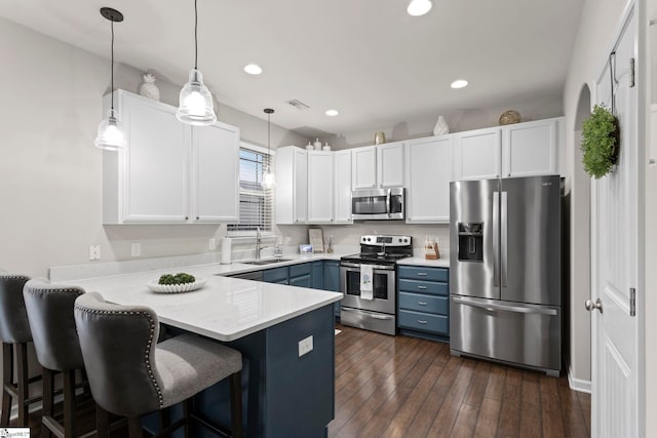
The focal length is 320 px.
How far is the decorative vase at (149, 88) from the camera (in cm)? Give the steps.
Edges: (149, 72), (149, 98)
True size ≈ 23.2 cm
Size in pixels = 98 − 72 = 26 px
Distance = focal length × true size ÷ size in pixels = 320 × 23.2 ÷ 26 = 285.5 cm
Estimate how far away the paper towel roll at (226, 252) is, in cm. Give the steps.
Edges: (226, 236), (226, 264)
True size ≈ 31.3 cm
Size in pixels = 264 − 236 = 28 px
Distance = focal length × true size ÷ size in pixels = 320 × 31.3 ÷ 28 = 357.7 cm
